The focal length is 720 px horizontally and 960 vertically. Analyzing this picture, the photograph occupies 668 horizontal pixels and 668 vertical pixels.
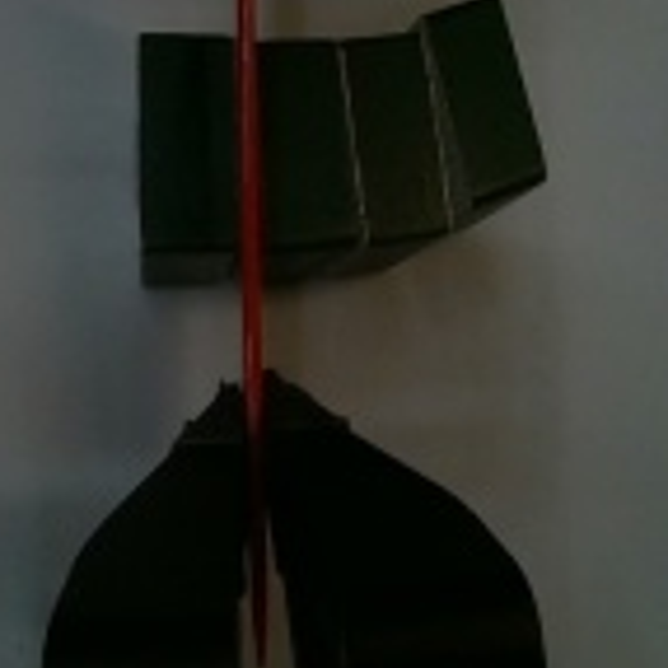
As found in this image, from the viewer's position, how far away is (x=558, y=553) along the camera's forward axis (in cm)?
20.0

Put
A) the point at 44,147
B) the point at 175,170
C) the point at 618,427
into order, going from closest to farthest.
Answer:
the point at 175,170 → the point at 44,147 → the point at 618,427

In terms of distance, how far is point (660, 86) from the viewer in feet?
0.74

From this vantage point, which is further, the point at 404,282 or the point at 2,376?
the point at 404,282

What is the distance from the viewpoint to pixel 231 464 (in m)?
0.10

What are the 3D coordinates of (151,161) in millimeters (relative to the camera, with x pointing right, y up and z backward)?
(-39, 28, -150)

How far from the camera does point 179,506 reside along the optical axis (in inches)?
3.59

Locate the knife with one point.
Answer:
(245, 119)

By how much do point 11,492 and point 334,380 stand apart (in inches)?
3.28

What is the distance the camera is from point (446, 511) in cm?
9.2

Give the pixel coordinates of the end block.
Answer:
(483, 95)

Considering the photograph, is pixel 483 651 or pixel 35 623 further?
pixel 35 623

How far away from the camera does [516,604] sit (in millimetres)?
78

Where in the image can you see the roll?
(338,151)

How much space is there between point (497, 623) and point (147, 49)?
11.8 cm

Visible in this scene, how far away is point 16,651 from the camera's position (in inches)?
6.44

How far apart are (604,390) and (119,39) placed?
15.1 cm

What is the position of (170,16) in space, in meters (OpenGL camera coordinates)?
(-0.044, 0.065, -0.190)

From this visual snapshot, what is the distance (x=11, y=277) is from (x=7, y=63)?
44 millimetres

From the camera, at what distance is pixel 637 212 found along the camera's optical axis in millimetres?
220
